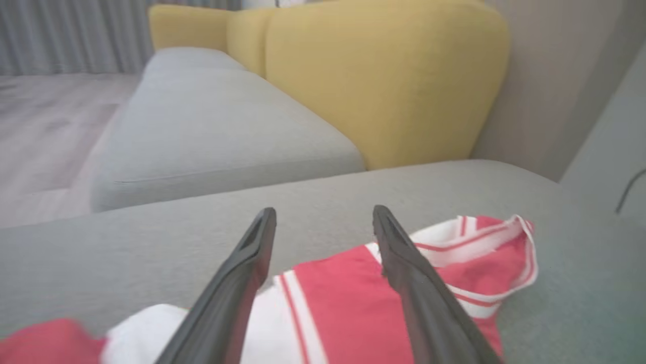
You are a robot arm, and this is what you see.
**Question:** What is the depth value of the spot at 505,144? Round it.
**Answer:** 65 centimetres

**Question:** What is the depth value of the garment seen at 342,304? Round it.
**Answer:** 17 centimetres

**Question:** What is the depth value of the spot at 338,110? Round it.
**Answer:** 75 centimetres

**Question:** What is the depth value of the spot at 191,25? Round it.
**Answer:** 211 centimetres

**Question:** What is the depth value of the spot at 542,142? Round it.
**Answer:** 58 centimetres

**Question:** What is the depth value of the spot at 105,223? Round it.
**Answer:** 26 centimetres

